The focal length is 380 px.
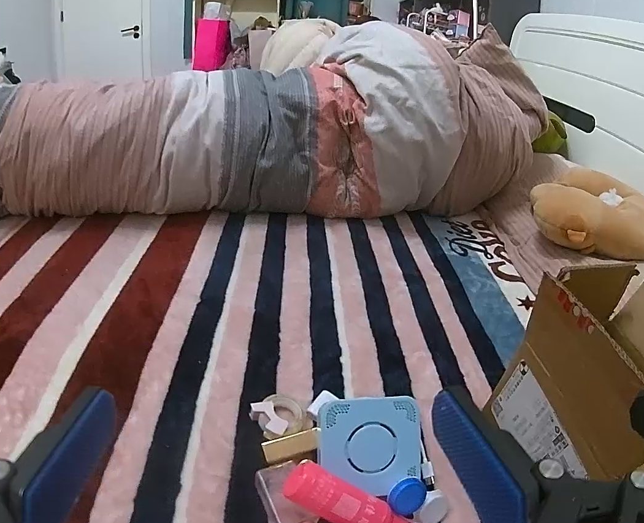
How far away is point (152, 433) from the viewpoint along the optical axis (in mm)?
272

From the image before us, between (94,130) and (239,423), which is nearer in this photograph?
(239,423)

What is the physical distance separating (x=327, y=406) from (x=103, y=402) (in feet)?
0.655

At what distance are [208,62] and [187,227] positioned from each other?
217.1cm

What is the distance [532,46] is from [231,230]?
4.254 feet

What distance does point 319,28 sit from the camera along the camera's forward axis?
178.7 centimetres

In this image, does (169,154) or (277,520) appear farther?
(169,154)

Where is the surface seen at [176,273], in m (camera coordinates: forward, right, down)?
(0.481, -0.195, 0.015)

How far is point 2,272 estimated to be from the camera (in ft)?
1.337

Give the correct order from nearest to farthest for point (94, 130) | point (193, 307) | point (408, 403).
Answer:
point (408, 403) → point (193, 307) → point (94, 130)

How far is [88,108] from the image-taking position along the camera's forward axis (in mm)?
487

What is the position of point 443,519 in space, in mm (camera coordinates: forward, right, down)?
(239, 105, 203)

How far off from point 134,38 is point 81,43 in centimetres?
50.4

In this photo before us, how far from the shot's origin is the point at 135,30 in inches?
91.76

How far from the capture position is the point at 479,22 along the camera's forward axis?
1393 mm

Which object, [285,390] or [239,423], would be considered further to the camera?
[285,390]

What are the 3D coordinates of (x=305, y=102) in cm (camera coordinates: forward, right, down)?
(57.2, -2.2, -25.8)

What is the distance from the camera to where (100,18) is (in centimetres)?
220.7

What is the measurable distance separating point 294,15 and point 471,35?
1365mm

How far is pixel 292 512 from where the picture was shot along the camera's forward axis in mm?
237

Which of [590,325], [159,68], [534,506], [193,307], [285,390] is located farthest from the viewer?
[159,68]

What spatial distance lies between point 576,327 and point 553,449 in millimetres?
100

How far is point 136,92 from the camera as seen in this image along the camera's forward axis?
51.8cm
